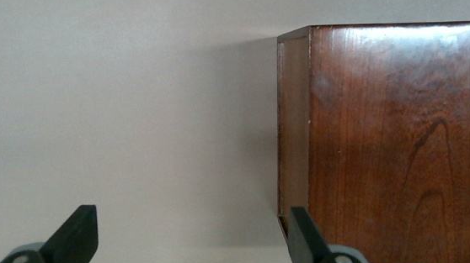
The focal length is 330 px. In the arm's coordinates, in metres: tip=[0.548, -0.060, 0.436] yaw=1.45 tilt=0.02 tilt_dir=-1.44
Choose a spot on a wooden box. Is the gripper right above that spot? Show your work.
Wooden box: at (380, 99)
Spot straight below the gripper: (213, 112)
Offset right in the image: about 0.205 m
Offset up in the image: about 0.039 m
Image right, in the arm's axes = (cos(yaw), sin(yaw)) = (cos(1.45), sin(1.45)) = (0.121, 0.993)
Image up, in the arm's axes = (-sin(yaw), cos(yaw)) = (-0.993, 0.121)
Move = offset right * image right + offset up * image up = 0.205 * (0.121, 0.993) + 0.039 * (-0.993, 0.121) = (-0.014, 0.208) m
Goal = tip + move = (0.548, -0.060) + (-0.014, 0.208) = (0.534, 0.148) m
Distance to move = sqrt((-0.014)^2 + 0.208^2) = 0.208 m
Lined up (within 0.02 m)? 0.208 >= 0.02, so no
